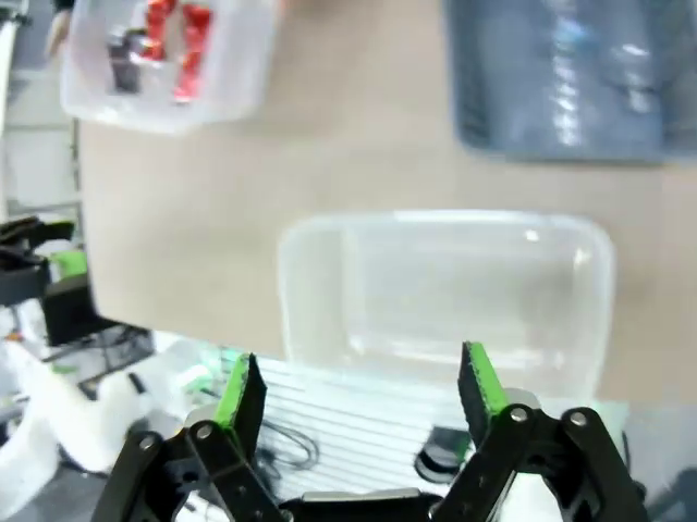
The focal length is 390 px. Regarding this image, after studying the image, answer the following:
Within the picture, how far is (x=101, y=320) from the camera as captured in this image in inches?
65.73

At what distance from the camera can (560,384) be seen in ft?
1.323

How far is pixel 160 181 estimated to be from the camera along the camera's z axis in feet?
2.088

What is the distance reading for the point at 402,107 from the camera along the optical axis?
426 mm

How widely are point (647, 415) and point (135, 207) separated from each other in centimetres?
170.6

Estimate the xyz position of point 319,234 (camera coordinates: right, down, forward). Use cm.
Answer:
(-3.4, -4.0, 45.4)

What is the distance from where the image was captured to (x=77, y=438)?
1.850 ft

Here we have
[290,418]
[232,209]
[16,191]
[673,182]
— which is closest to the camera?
[673,182]

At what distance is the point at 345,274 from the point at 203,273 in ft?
0.873

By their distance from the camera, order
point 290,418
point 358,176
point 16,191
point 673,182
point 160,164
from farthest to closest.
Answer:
point 16,191, point 290,418, point 160,164, point 358,176, point 673,182

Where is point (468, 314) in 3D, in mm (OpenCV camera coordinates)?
(138, 52, 440)

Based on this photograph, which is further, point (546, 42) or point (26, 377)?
point (26, 377)

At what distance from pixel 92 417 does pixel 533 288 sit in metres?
0.775

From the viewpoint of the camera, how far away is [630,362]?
0.360m

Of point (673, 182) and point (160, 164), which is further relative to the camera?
point (160, 164)

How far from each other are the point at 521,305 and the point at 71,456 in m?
0.788

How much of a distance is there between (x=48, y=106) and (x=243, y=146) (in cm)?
252.2

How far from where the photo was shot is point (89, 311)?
1597mm

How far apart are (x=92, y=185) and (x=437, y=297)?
0.787 metres

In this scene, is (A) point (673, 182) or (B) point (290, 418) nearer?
(A) point (673, 182)

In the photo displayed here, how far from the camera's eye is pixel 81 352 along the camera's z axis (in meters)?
2.281

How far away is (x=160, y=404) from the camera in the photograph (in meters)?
0.775

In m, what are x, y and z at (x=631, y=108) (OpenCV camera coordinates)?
(0.289, -0.165, 0.308)
